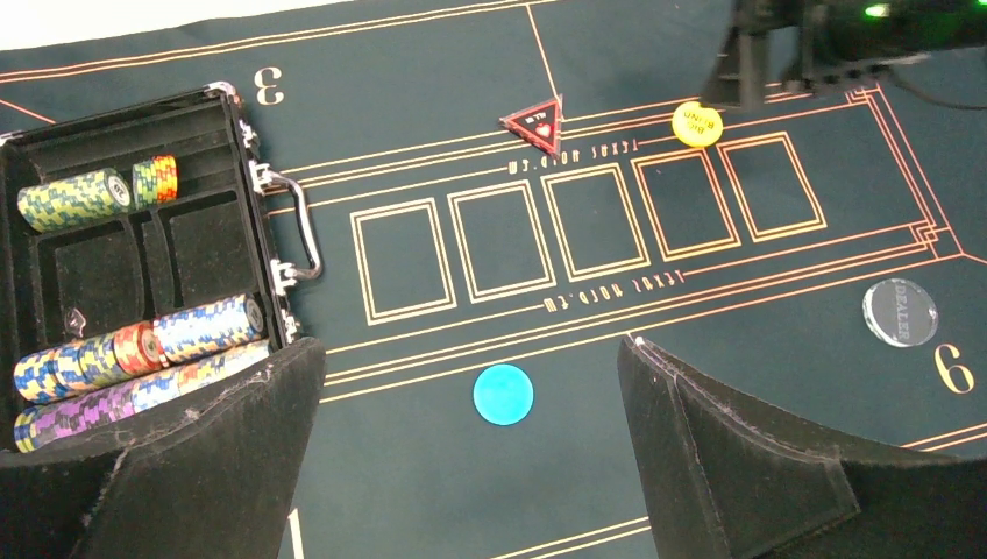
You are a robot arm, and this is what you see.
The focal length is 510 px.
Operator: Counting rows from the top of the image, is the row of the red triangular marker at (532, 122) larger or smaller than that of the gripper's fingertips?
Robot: Smaller
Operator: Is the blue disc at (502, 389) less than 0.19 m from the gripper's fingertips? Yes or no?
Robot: No
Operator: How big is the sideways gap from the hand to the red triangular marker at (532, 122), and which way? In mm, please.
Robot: Right 44 mm
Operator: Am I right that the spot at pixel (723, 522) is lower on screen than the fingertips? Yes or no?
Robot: Yes
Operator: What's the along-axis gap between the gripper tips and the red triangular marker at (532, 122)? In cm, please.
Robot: ~36.0 cm
